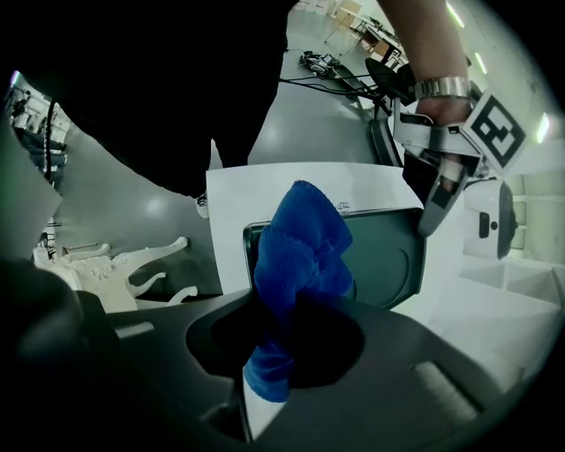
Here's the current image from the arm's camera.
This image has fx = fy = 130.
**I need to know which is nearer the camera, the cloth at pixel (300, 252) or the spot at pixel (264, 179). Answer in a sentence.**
Of the cloth at pixel (300, 252) and the spot at pixel (264, 179), the camera is closer to the cloth at pixel (300, 252).

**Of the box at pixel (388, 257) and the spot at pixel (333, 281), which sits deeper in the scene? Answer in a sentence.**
Of the box at pixel (388, 257) and the spot at pixel (333, 281), the more distant from the viewpoint is the box at pixel (388, 257).

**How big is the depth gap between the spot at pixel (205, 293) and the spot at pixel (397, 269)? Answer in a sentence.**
Relative to the camera, the spot at pixel (205, 293) is deeper than the spot at pixel (397, 269) by 70.1 cm.

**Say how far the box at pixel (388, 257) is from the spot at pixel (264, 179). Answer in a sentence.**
The actual distance between the box at pixel (388, 257) and the spot at pixel (264, 179) is close to 19.1 cm.

